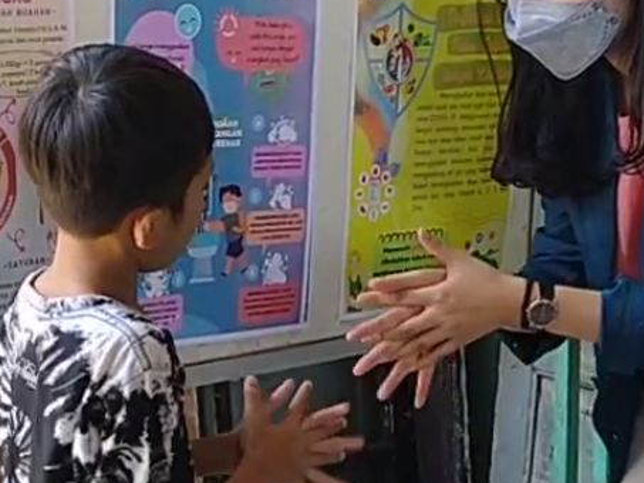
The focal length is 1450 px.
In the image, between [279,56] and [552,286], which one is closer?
[552,286]

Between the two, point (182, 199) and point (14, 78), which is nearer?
point (182, 199)

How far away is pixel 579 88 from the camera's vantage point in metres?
1.68

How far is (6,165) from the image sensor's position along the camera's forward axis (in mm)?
1674

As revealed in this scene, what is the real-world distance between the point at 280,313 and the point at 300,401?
1.65 feet

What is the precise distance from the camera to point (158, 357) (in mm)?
1285

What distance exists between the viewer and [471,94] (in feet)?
7.05

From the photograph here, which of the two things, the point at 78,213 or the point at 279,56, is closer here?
the point at 78,213

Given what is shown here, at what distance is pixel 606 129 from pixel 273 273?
1.66ft

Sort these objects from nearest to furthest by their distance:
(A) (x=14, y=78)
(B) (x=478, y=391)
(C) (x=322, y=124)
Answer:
(A) (x=14, y=78), (C) (x=322, y=124), (B) (x=478, y=391)

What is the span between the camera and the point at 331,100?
196cm

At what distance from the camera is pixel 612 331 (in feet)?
4.75

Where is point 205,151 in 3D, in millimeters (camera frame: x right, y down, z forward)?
(-110, -84, 1385)

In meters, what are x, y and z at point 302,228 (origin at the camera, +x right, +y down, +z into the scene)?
(-0.03, -0.02, 1.96)

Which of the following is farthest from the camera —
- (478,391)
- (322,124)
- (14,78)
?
(478,391)

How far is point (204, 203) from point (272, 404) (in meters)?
0.22

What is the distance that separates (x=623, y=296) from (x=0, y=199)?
2.34 ft

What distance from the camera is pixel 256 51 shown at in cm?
186

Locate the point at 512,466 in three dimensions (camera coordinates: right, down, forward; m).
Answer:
(0.35, 0.41, 2.61)

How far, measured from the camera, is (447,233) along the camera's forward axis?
7.07 ft

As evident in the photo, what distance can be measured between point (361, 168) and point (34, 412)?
810 millimetres

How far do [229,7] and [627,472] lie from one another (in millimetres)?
750

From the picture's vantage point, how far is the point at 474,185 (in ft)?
7.15
